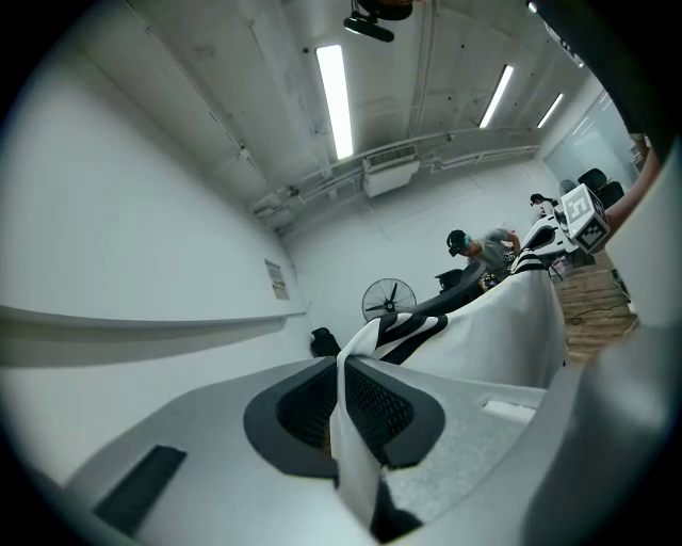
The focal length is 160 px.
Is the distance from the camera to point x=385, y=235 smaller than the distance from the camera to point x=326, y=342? no
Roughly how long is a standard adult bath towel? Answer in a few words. About 140 centimetres
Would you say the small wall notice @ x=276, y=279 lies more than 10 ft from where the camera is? no
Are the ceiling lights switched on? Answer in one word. Yes
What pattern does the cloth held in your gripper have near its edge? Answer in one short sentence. It has black stripes on white fabric.
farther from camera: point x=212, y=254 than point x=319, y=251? no
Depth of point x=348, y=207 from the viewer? 9.9 ft
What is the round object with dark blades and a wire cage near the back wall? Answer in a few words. A large fan
